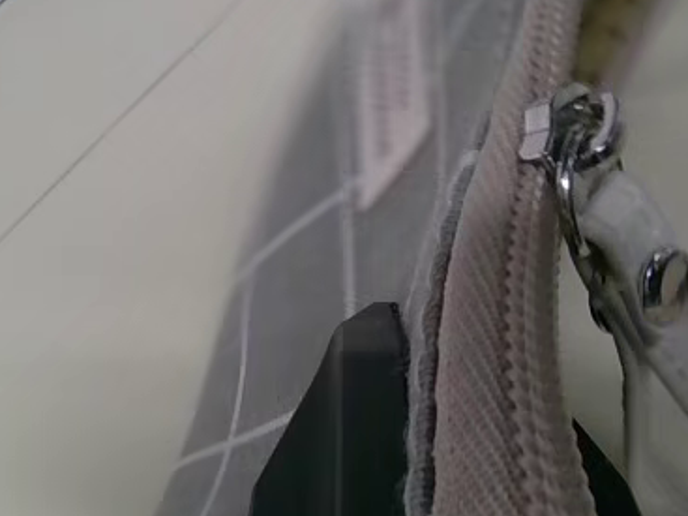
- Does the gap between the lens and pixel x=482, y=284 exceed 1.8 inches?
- yes
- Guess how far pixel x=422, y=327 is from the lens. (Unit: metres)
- about 0.070 metres
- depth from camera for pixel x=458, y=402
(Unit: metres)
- about 0.063 metres
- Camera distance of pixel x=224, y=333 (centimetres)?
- about 17.1 centimetres
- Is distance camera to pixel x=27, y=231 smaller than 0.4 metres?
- yes
